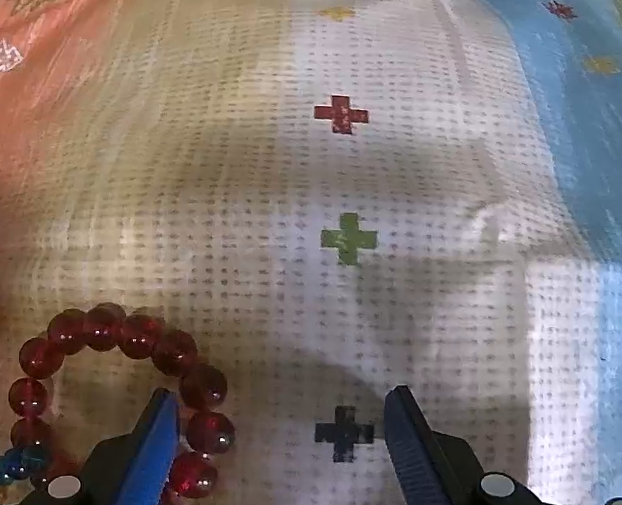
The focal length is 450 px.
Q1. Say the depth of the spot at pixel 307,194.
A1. 14.3 cm

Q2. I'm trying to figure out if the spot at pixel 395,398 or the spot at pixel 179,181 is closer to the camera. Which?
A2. The spot at pixel 395,398

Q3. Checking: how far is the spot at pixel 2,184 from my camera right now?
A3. 15.3 cm

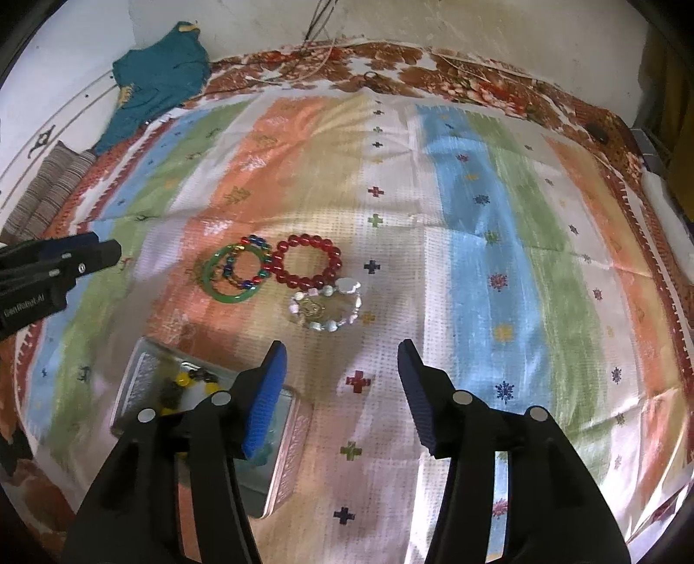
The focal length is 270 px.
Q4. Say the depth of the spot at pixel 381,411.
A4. 19.5 cm

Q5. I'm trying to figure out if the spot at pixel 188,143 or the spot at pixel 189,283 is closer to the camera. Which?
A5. The spot at pixel 189,283

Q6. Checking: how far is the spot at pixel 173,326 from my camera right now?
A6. 23.6 cm

